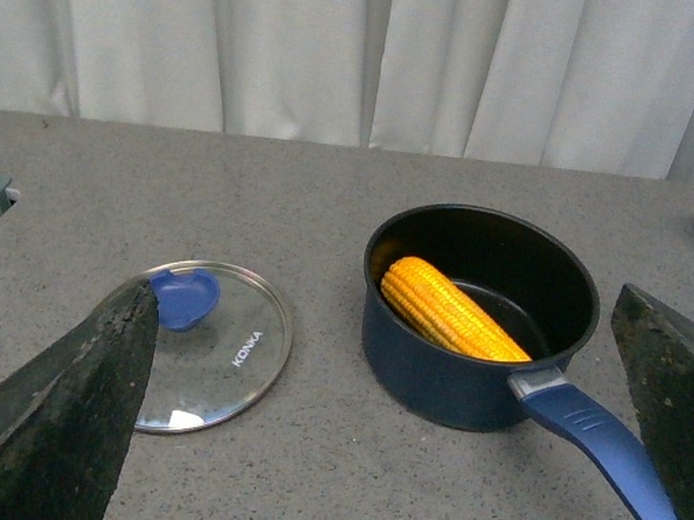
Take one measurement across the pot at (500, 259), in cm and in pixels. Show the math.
Actual span ≈ 14.2 cm
Edges: (498, 428), (577, 259)
Span in pixels = √((577 - 498)² + (428 - 259)²) = 187 px
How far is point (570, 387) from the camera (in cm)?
33.2
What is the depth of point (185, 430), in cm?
36.9
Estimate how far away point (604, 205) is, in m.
0.647
